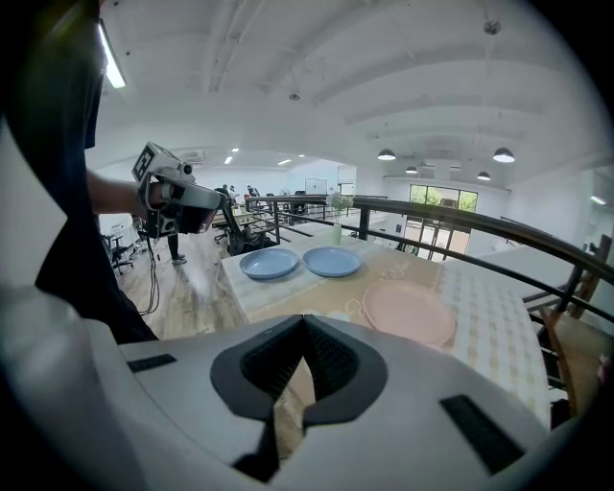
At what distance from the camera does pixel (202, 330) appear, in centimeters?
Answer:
The camera is 103.1 centimeters from pixel (202, 330).
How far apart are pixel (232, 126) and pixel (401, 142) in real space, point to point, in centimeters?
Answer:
I get 485.7 centimeters.
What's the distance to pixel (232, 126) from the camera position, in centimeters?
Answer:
Its depth is about 236.8 centimeters.
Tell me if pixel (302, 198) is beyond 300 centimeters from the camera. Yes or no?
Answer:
no
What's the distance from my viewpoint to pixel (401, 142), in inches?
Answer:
Roughly 141.3 inches from the viewpoint.
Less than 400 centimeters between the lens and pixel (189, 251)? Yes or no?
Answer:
yes
